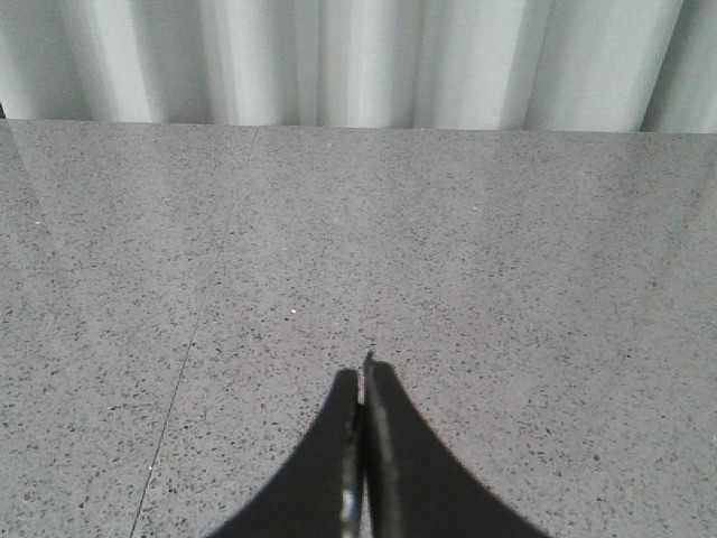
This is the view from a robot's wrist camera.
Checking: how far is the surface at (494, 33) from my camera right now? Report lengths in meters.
0.58 meters, roughly.
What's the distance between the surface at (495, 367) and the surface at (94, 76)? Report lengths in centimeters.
Close to 53 centimeters.
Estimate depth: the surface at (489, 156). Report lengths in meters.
0.58 meters.
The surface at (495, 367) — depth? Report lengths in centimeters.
35 centimeters, roughly.
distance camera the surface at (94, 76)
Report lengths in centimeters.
It's 61 centimeters away.
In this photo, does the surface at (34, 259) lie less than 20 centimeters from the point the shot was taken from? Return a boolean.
false
